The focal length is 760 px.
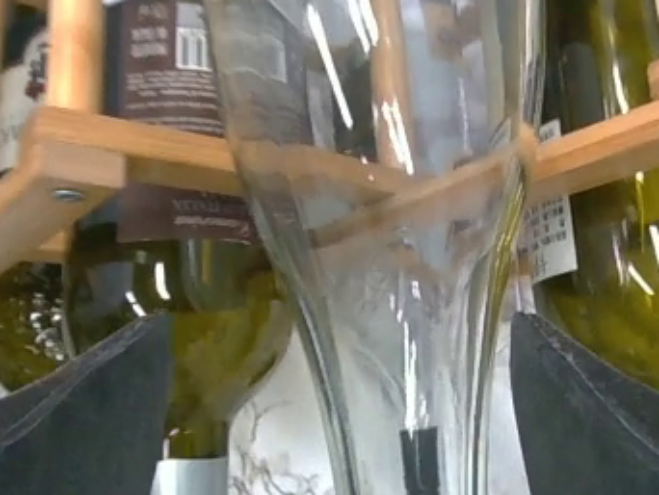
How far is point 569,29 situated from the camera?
0.748 feet

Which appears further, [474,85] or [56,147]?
[56,147]

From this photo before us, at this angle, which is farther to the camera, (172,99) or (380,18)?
(172,99)

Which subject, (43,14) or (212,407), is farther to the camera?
(43,14)

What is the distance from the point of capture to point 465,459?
153mm

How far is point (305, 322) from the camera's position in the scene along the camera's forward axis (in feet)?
0.551

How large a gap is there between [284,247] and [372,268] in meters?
0.023

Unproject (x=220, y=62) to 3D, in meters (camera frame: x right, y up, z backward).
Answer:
(-0.024, 0.041, -0.168)

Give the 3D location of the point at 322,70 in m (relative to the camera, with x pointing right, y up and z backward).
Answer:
(-0.001, 0.036, -0.153)

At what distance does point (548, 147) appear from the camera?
183mm

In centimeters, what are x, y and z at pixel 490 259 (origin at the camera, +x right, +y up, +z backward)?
(3.3, -0.2, -15.6)

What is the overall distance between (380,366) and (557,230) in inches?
3.33

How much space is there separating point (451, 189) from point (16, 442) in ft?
0.303

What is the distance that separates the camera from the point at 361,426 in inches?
6.26

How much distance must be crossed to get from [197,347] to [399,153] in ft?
0.347

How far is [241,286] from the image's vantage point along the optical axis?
0.229m

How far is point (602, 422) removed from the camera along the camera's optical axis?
8.9 centimetres

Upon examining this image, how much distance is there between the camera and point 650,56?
0.208m

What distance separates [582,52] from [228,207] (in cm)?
11.6

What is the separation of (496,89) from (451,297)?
1.70 inches

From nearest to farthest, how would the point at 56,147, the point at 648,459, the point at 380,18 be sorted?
the point at 648,459 → the point at 380,18 → the point at 56,147

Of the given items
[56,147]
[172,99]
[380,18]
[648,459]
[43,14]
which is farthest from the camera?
[43,14]

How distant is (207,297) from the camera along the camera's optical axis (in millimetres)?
226
